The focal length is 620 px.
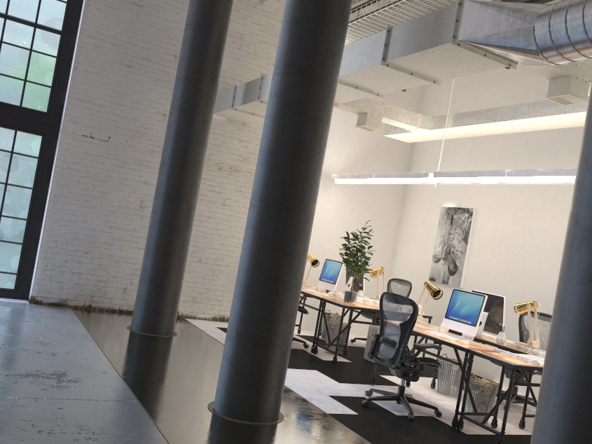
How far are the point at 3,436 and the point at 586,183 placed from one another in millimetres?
3386

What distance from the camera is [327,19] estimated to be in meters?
4.79

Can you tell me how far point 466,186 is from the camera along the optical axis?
939cm

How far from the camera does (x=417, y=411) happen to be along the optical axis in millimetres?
5898

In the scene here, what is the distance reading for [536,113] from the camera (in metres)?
6.40

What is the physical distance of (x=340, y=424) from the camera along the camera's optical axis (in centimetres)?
505

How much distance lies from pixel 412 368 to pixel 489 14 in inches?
123

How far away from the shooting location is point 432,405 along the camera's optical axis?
6266 mm

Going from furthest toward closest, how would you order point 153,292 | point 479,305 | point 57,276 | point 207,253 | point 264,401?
point 207,253 → point 57,276 → point 153,292 → point 479,305 → point 264,401

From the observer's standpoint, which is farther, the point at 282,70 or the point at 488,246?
the point at 488,246

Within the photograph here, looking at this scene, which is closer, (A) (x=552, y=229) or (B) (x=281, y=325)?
(B) (x=281, y=325)

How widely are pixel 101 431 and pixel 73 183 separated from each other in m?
5.00

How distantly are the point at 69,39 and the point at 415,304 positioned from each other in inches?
233

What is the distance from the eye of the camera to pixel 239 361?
4.73 m

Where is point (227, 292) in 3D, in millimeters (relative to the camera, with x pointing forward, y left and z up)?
(9368, 1033, -1061)

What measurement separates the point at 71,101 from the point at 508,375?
21.1ft

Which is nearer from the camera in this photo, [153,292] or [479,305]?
[479,305]

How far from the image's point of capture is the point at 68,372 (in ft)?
17.1

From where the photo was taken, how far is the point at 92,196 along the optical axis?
843 centimetres

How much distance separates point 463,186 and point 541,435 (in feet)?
24.8

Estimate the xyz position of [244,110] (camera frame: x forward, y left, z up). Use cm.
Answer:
(836, 69, 150)

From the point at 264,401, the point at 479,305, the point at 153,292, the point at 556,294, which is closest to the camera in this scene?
the point at 556,294

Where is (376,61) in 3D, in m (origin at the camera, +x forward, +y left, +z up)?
(5.29, -0.69, 1.36)
